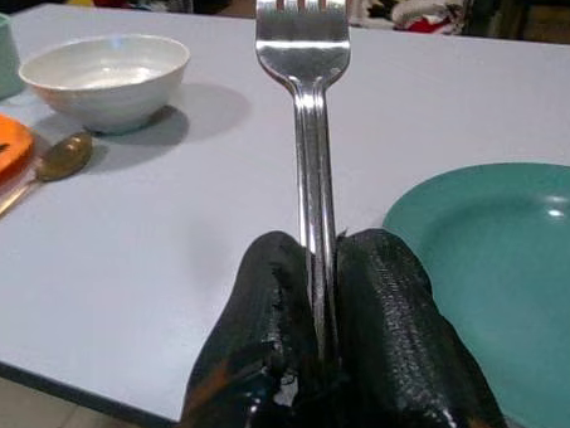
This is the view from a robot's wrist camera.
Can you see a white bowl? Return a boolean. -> true
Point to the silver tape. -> not in view
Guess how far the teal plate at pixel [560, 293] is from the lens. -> approx. 11.7 inches
